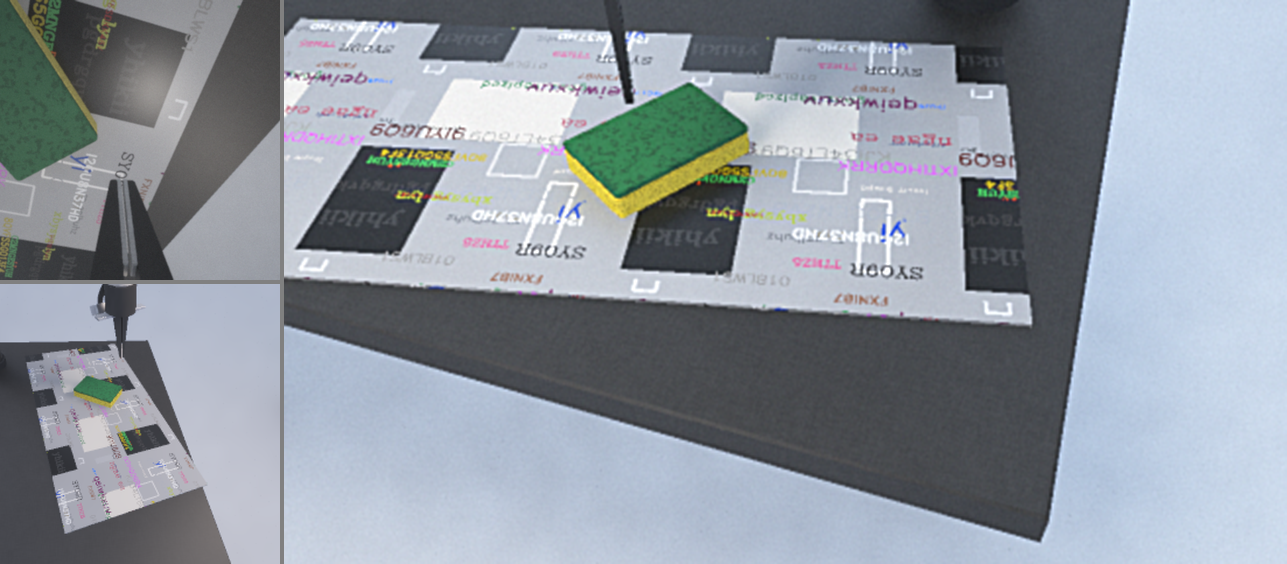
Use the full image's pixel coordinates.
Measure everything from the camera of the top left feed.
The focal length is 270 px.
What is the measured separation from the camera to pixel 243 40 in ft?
0.656

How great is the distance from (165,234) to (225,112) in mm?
138

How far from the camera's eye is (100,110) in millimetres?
203

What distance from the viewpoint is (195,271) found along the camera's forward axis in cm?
149.3

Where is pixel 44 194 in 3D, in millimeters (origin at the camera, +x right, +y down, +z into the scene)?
(-87, 50, 232)

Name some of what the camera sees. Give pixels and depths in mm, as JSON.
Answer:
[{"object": "sponge", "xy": [5, 86], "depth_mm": 159}]

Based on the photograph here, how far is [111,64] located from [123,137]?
0.060 metres

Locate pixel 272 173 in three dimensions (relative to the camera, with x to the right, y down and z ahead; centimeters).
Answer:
(56.2, 14.6, 124.4)

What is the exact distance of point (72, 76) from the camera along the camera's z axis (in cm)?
18.8

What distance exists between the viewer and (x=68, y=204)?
24.1 centimetres

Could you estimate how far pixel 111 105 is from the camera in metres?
0.203

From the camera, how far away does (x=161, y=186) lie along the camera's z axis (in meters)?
0.250

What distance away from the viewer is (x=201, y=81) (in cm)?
20.6
